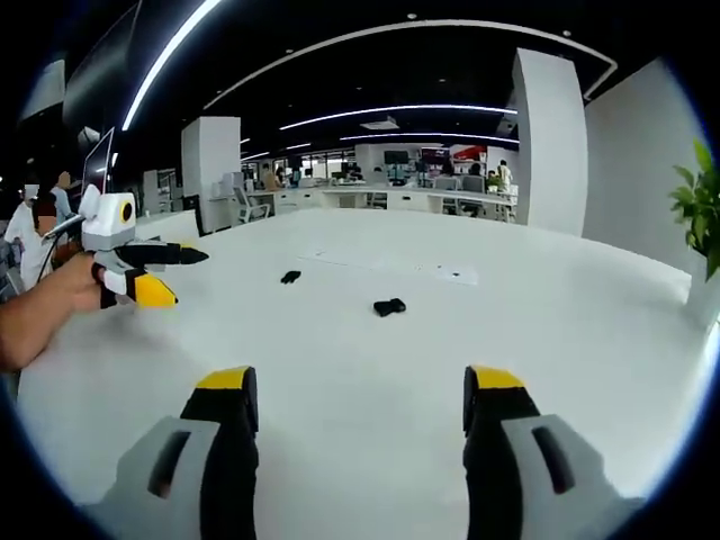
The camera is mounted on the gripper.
Input: Depth reading at the spot at pixel (473, 317)? No need to be exact. Reply in plain English.
Output: The spot at pixel (473, 317) sits about 0.22 metres away.
Input: Kindly provide the distance between the spot at pixel (473, 317) and the spot at pixel (270, 404). No need to be exact. Reply in plain English.
Output: About 0.20 metres.
Input: The spot at pixel (206, 215) is how far from the camera? No need to be exact. Reply in plain English.
Output: 3.97 metres from the camera.
Input: distance from camera to the spot at pixel (453, 105)? No need to be exact. Reply in plain English.
Output: Its depth is about 3.37 metres.
Input: the depth at the spot at pixel (270, 404)? No need to be exact. Reply in plain English.
Output: 0.13 metres or so.
Input: If I'm looking through this camera, how far away is the spot at pixel (305, 165)? No need to be exact. Reply in plain English.
Output: Around 4.96 metres.
